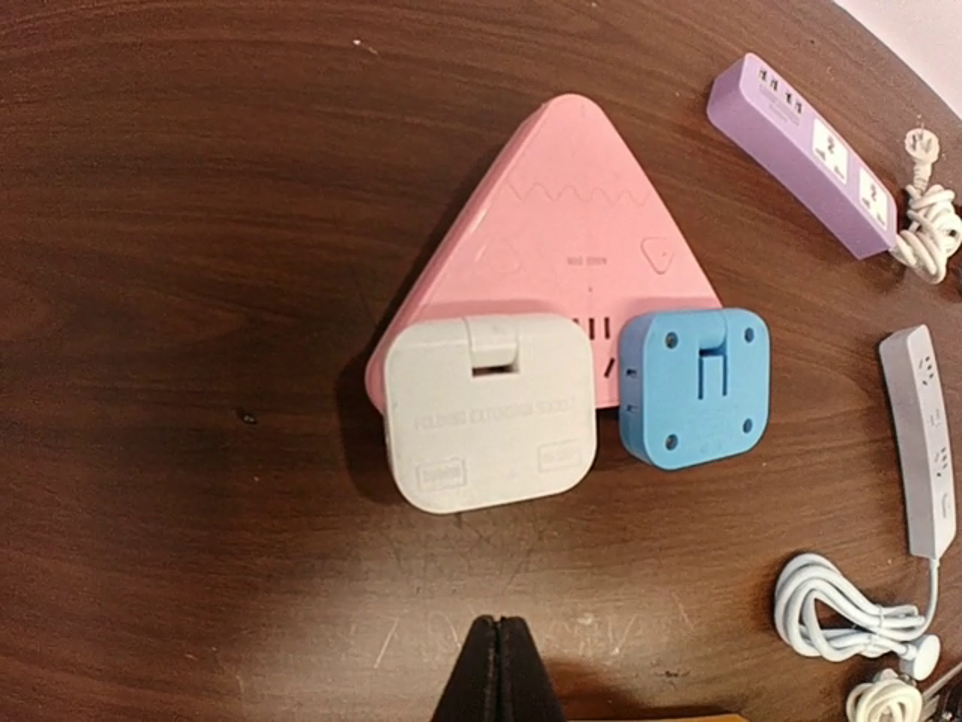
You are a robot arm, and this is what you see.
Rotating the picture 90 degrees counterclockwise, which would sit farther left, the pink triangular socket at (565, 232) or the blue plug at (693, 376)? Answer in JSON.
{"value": "the pink triangular socket"}
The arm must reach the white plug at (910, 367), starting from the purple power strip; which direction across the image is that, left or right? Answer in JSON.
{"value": "right"}
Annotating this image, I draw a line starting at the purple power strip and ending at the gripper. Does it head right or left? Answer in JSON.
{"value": "left"}
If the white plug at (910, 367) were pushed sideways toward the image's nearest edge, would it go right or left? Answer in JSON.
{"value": "right"}
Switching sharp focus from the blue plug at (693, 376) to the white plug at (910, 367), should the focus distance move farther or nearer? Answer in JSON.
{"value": "farther"}
